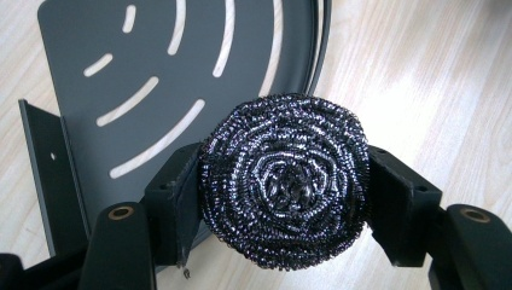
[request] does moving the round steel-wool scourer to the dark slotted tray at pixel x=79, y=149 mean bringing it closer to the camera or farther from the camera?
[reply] farther
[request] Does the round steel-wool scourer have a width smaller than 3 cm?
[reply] nope
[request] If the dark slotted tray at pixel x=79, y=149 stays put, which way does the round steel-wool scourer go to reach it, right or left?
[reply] left
